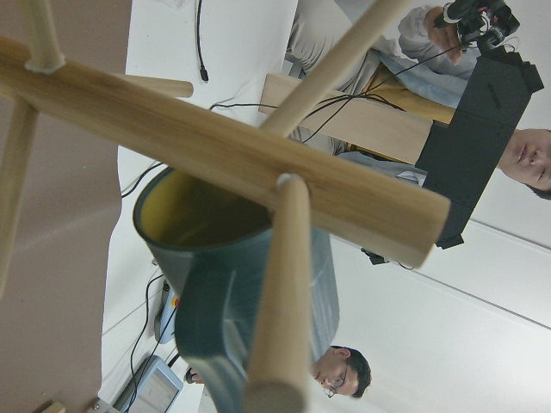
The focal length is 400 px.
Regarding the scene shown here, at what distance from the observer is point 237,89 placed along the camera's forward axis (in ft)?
2.757

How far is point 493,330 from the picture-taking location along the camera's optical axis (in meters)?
2.291

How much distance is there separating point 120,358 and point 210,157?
0.818 meters

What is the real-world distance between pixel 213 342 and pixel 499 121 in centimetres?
84.6

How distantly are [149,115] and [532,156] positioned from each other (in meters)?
1.316

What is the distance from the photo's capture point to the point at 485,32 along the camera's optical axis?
81.6 cm

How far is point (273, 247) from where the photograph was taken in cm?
9.5

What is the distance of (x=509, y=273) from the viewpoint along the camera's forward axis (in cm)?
215.4

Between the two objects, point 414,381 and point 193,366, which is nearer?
point 193,366

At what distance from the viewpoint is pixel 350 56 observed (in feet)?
0.473

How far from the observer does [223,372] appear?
0.470ft

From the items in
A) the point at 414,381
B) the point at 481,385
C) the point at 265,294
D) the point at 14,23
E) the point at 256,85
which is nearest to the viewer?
the point at 265,294

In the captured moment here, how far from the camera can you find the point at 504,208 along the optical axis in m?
2.048

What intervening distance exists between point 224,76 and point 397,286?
199.7 centimetres

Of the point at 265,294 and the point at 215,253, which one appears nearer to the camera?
the point at 265,294

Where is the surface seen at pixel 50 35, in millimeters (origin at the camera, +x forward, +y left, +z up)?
(143, 81, 62)

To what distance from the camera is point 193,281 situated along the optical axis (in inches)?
5.64

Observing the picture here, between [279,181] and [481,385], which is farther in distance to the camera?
[481,385]

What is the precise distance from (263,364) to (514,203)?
2.304 metres

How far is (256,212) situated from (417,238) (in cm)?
7.5

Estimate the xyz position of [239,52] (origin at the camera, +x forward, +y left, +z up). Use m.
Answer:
(0.788, 0.071, 0.309)

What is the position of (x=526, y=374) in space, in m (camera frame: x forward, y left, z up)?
(2.301, -1.448, -0.960)

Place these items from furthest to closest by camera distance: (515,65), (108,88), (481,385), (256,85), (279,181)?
(481,385) → (256,85) → (515,65) → (108,88) → (279,181)
